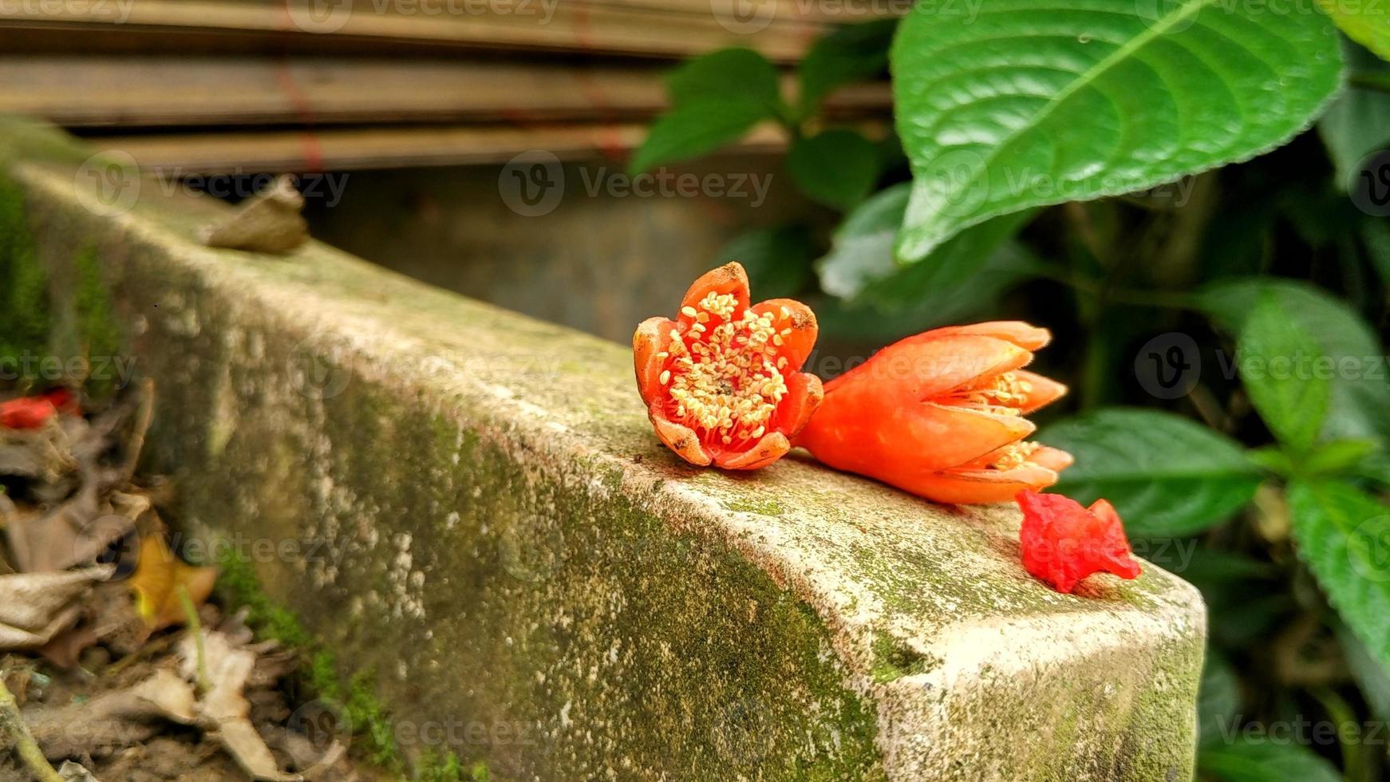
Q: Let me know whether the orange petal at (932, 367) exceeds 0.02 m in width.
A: no
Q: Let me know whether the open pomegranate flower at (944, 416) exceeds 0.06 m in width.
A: no
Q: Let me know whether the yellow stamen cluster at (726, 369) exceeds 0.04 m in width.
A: no
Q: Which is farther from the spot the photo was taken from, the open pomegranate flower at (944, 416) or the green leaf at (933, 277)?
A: the green leaf
